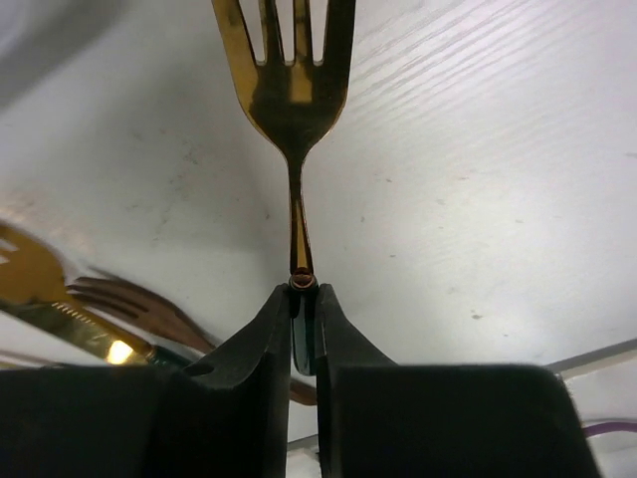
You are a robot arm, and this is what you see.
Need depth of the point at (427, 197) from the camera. 154 mm
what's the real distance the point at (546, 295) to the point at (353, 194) 129 mm
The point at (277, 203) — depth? 150 mm
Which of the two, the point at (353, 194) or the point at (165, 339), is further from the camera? the point at (165, 339)
